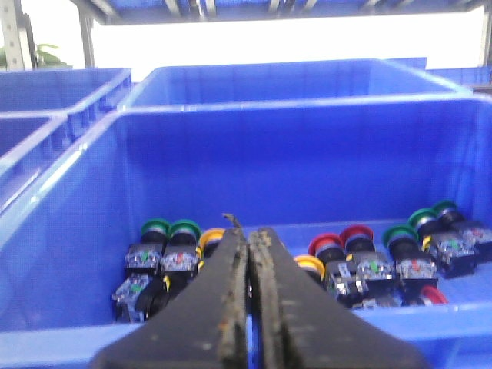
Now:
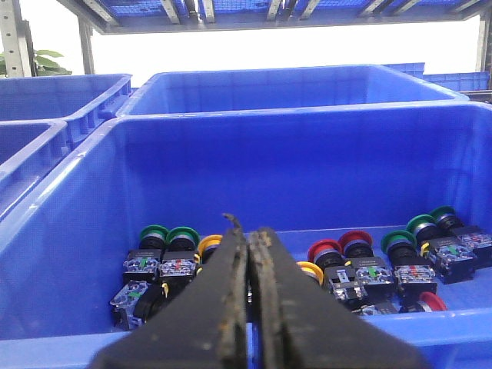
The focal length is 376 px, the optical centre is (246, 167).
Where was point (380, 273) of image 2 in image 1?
[381, 268]
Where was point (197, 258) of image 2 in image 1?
[199, 252]
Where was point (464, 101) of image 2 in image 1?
[467, 94]
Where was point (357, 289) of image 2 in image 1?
[358, 284]
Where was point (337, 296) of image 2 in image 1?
[338, 291]
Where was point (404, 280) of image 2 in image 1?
[406, 276]
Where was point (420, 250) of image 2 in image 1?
[422, 245]
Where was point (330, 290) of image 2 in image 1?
[332, 285]
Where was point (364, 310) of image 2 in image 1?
[365, 305]
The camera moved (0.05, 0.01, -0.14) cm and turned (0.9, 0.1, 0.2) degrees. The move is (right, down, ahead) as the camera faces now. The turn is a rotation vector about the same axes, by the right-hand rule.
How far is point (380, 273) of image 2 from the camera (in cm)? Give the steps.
In image 1: (381, 268)
Lens distortion: small
Corrected for the turn = (381, 268) rotated by (-0.9, -0.1, -0.2) degrees = (381, 274)
Shift in x = 381 - 380 = 1 px, too small to triangulate
Estimated depth ≈ 37.1 cm
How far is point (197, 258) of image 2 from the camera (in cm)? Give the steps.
In image 1: (199, 252)
Lens distortion: small
Corrected for the turn = (199, 252) rotated by (-0.9, -0.1, -0.2) degrees = (198, 258)
Shift in x = 198 - 197 = 1 px, too small to triangulate
Estimated depth ≈ 39.9 cm
